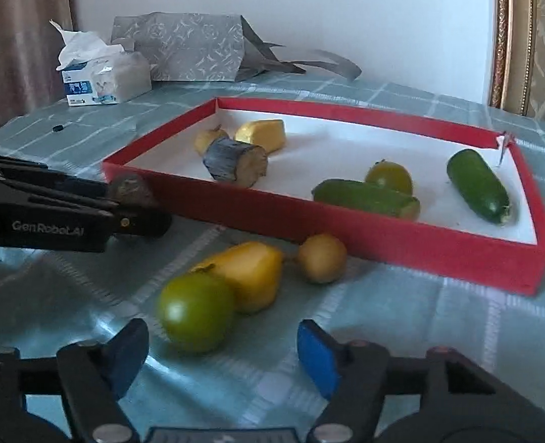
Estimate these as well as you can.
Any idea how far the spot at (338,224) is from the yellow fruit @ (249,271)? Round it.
0.06 m
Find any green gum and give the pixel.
I don't see the green gum anywhere in the frame.
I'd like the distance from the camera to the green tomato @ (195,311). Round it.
0.15 m
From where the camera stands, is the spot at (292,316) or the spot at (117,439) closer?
the spot at (117,439)
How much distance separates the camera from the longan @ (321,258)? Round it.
0.19 m
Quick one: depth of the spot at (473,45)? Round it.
0.64 m
